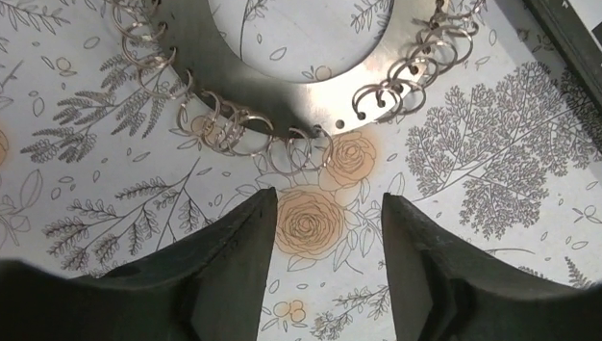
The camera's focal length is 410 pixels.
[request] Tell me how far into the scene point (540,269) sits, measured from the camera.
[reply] 22.9cm
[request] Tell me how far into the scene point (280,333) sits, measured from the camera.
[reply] 23.4cm
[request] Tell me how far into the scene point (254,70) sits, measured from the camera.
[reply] 19.6cm
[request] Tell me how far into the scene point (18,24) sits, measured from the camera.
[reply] 19.0cm
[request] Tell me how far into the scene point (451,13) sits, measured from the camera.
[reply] 19.2cm
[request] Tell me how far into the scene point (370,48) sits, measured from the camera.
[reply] 19.6cm
